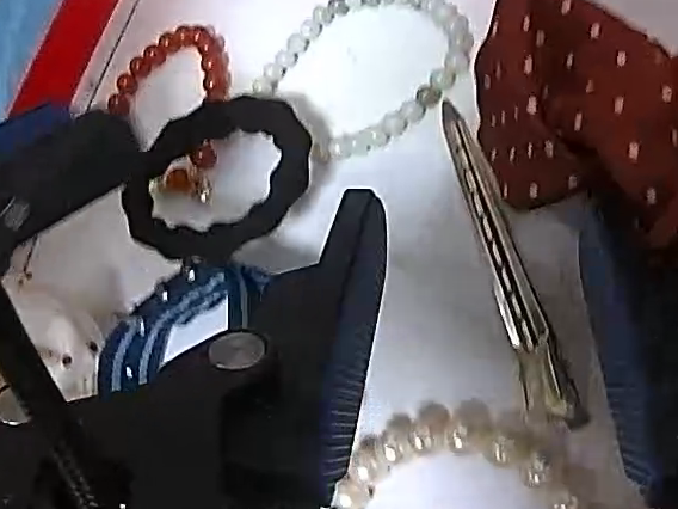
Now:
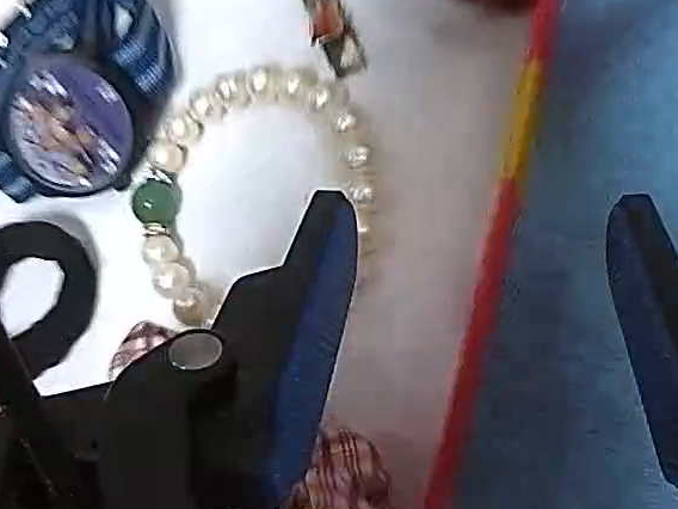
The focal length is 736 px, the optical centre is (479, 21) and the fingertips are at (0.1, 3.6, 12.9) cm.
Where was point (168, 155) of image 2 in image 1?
[354, 498]
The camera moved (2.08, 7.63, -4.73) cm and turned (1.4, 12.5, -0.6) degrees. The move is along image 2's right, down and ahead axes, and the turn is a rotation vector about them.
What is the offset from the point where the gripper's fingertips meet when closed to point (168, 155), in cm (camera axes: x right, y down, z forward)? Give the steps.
Match in image 1: (354, 498)
Lens distortion: too large to triangulate
Depth by eye: about 17.6 cm
Right of the camera: about -8.0 cm
Down from the camera: about 3.5 cm
Offset = (right, down, depth) - fingertips = (-8.0, 3.5, 17.6) - (0.1, 3.6, 12.9) = (-8.1, -0.1, 4.7) cm
Between the fingers? no
